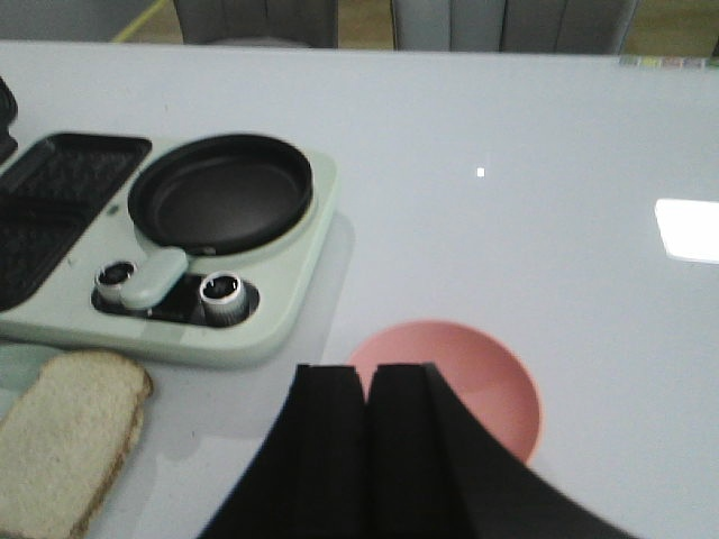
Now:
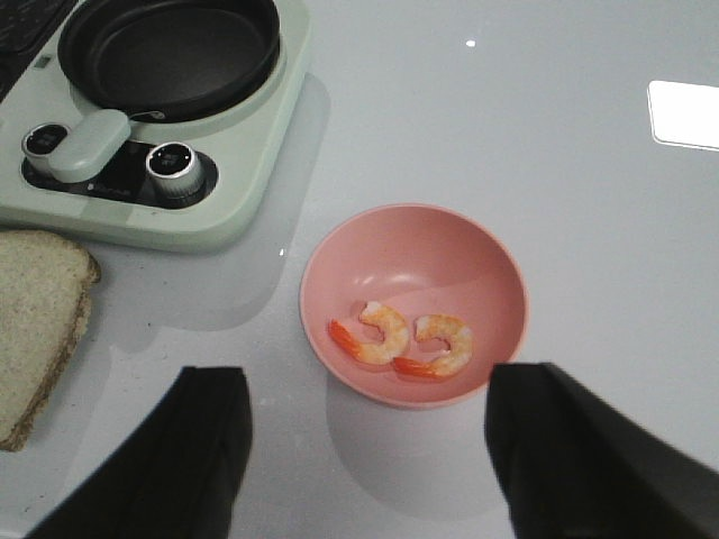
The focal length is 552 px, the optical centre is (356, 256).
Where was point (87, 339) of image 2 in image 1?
[138, 448]
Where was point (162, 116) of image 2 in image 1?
[213, 251]
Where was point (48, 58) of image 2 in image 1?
[117, 207]
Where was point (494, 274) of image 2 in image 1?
[508, 381]
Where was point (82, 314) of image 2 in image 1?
[136, 425]
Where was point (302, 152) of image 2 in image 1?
[331, 277]
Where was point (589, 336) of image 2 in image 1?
[603, 441]
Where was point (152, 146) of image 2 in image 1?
[204, 276]
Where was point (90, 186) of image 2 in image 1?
[149, 311]
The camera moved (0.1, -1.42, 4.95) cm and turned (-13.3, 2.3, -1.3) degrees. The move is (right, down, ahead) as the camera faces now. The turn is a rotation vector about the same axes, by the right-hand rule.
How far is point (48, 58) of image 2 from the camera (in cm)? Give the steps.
Match in image 1: (117, 207)
Lens distortion: small
Corrected for the turn = (117, 207) rotated by (13.3, -2.3, 1.3) degrees = (80, 64)
Parallax in x = 80 - 48 = 32 px
Pixels from centre = 80 - 356 = -276 px
Depth = (focal length · move right - pixels from centre · move ahead) / parallax = (552 · 0.1 - (-276) · 4.95) / 32 = (55.2 - (-1366.2)) / 32 = 1421.4 / 32 = 44.4 cm
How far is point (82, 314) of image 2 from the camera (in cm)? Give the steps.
Match in image 1: (136, 425)
Lens distortion: small
Corrected for the turn = (136, 425) rotated by (13.3, -2.3, 1.3) degrees = (117, 288)
Parallax in x = 117 - 82 = 35 px
Pixels from centre = 117 - 356 = -239 px
Depth = (focal length · move right - pixels from centre · move ahead) / parallax = (552 · 0.1 - (-239) · 4.95) / 35 = (55.2 - (-1183.05)) / 35 = 1238.25 / 35 = 35.4 cm
